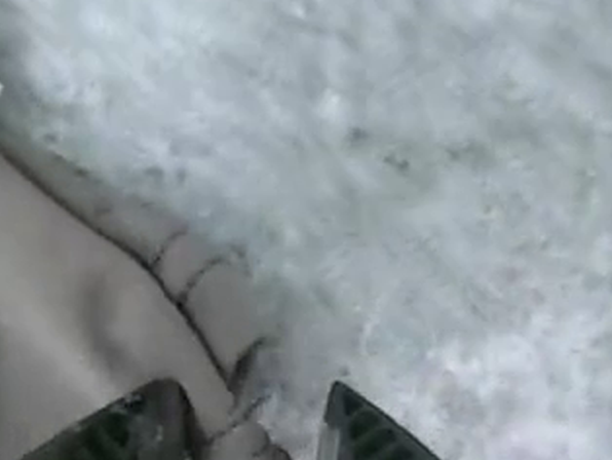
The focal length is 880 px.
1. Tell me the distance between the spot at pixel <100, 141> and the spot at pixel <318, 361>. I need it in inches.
Roughly 1.9 in.
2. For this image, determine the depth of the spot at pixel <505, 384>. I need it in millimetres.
It's roughly 139 mm from the lens.
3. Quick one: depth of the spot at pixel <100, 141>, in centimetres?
Close to 12.0 cm.
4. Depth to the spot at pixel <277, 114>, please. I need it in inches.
Looks like 4.7 in.
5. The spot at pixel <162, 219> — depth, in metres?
Maybe 0.125 m.
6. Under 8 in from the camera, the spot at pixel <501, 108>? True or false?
True.
